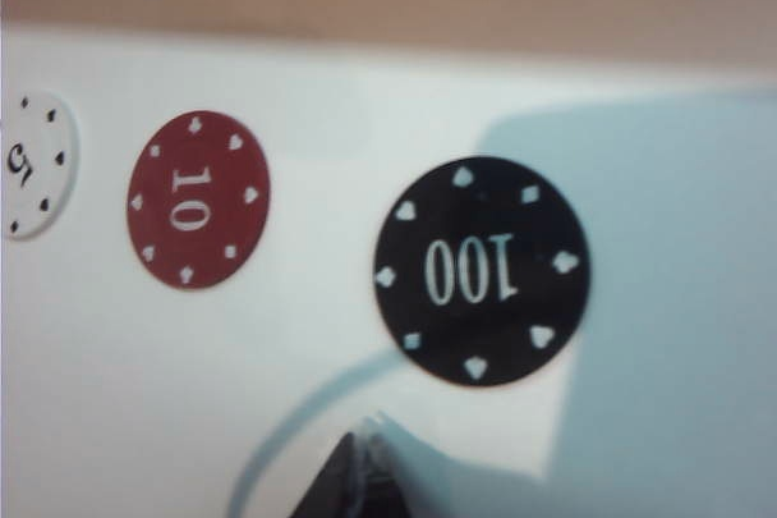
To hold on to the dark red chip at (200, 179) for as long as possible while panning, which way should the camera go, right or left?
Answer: left
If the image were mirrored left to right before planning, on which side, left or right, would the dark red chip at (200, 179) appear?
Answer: right
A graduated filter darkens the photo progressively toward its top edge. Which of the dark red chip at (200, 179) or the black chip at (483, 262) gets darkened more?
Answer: the dark red chip
